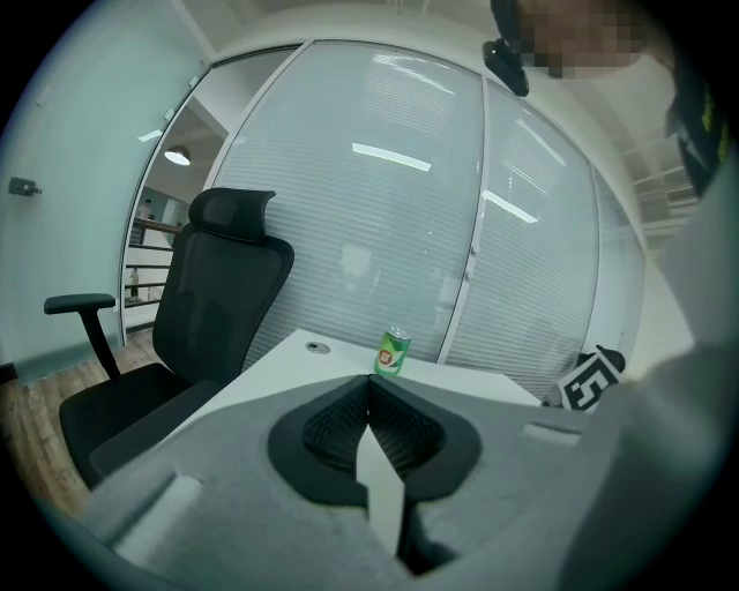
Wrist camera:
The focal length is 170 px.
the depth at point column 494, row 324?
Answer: Roughly 24.0 in.
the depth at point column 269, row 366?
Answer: Roughly 11.7 in.
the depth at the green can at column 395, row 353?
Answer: Roughly 14.8 in.
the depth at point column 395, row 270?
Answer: Roughly 23.1 in.
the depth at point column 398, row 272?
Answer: Roughly 23.1 in.
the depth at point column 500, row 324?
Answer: Roughly 24.1 in.
